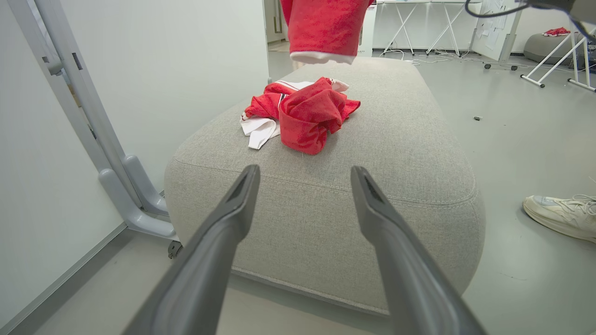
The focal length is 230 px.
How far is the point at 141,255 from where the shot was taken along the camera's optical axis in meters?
0.572

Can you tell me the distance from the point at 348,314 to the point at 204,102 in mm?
768

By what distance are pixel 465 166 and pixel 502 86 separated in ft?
6.877

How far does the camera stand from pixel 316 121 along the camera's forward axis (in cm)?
32.7

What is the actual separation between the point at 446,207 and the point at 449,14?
3.066m

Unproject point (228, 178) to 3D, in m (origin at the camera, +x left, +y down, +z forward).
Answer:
(0.107, 0.026, 0.351)

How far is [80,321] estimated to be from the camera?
435 millimetres

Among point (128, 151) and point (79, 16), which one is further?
point (128, 151)

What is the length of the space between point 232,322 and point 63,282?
0.381 m

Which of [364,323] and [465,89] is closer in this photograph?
[364,323]

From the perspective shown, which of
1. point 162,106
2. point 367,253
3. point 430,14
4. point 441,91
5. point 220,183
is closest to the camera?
point 367,253

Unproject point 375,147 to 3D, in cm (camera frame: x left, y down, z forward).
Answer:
(-11.5, -2.1, 34.5)

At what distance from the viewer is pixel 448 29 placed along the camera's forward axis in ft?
8.098

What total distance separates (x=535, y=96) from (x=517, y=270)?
1733mm

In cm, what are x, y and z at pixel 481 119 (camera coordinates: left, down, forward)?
(-100.5, -22.9, 122.7)

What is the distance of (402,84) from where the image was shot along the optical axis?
1.941 feet

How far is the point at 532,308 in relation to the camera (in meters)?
0.428

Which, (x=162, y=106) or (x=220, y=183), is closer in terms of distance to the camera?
(x=220, y=183)

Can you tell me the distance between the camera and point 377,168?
317 mm

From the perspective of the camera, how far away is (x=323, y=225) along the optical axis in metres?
0.311

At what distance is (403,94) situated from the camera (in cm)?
52.4

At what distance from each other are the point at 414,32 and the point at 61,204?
3.210m

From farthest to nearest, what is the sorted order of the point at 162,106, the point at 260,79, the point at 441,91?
the point at 441,91 → the point at 260,79 → the point at 162,106
